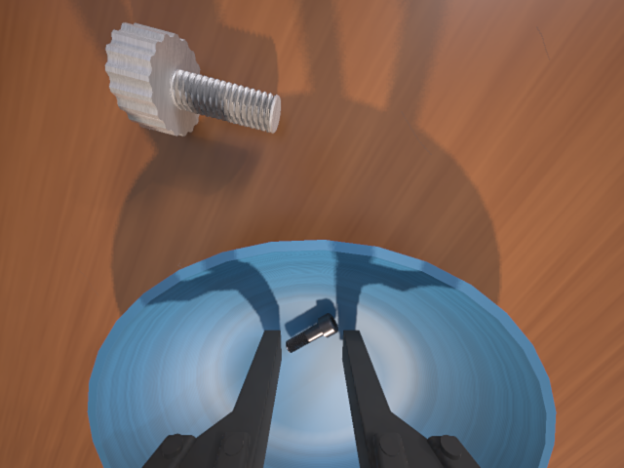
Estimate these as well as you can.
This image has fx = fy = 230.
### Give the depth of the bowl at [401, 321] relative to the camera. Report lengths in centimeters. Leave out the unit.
10.1

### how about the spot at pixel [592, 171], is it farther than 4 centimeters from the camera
yes

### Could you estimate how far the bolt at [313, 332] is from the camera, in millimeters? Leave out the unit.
101

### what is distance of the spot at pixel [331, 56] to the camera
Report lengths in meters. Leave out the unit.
0.083

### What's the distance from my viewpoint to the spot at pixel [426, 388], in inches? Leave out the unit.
4.3

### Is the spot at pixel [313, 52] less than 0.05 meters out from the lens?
no

